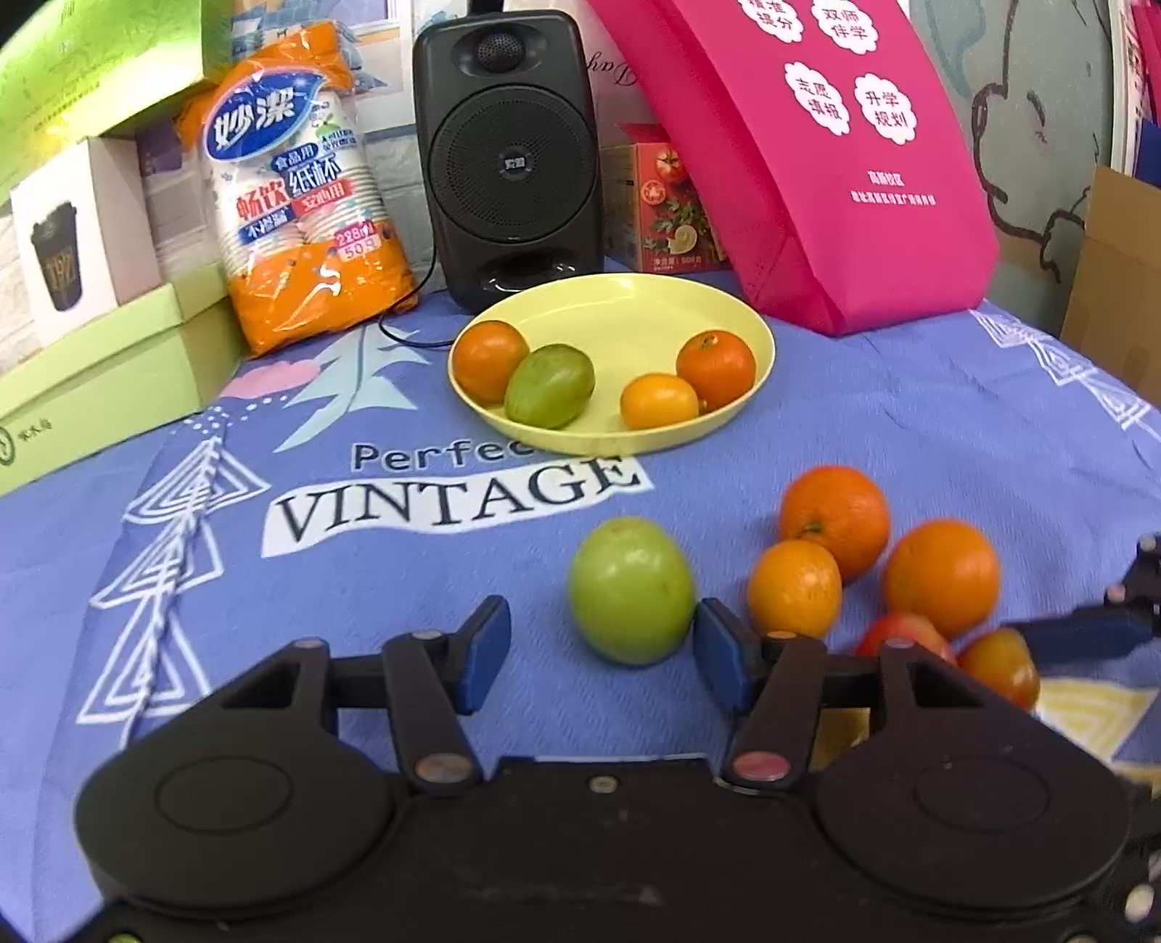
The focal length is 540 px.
Question: Right or left: which way would the pink bag near [835, 146] need to move to be horizontally centred in the frame?
1) right
2) left
Answer: 2

Question: What is the depth of the green apple near [630, 590] relative to the pink bag near [835, 146], as seen from the camera: farther or closer?
1) farther
2) closer
Answer: 2

Question: in the frame, does the pink bag near [835, 146] sit left or right of the yellow plate near [654, 305]?
1) right
2) left
Answer: 1

